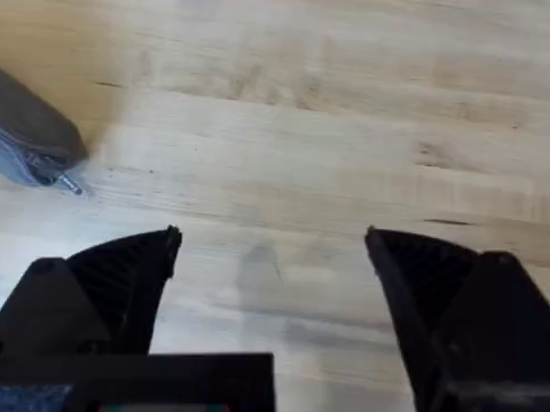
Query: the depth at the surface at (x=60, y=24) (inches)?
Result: It's roughly 18.9 in from the lens.
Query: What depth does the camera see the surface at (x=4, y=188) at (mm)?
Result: Around 456 mm.
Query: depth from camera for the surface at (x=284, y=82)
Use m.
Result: Maybe 0.470 m.
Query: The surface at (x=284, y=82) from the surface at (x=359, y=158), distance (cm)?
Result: 11.9 cm or so.
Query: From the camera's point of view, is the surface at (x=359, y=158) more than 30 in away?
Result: Nope.
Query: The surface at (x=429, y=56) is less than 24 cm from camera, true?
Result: Nope.
